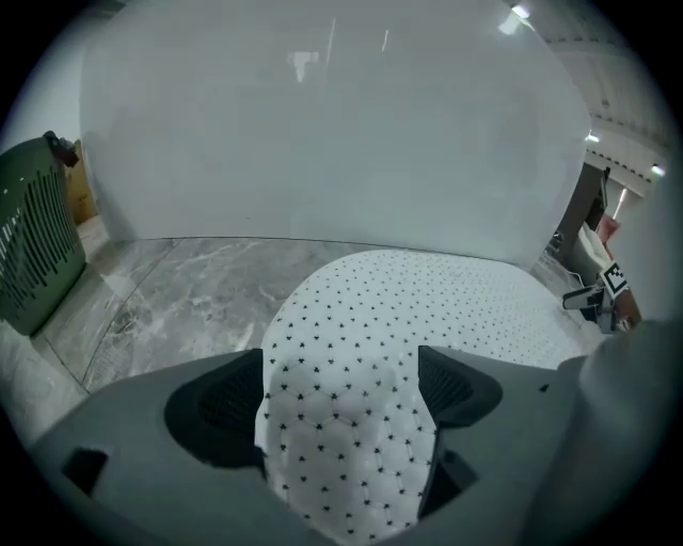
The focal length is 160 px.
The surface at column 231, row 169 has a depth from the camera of 0.179 m.
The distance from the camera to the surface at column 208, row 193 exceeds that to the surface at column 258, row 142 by 0.031 m.
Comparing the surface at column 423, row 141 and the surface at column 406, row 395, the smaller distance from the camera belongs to the surface at column 406, row 395.
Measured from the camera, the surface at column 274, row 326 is 0.140 m away.
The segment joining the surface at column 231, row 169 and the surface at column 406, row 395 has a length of 0.331 m.
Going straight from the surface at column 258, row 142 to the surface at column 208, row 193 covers 0.114 m.
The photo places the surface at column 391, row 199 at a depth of 0.231 m.
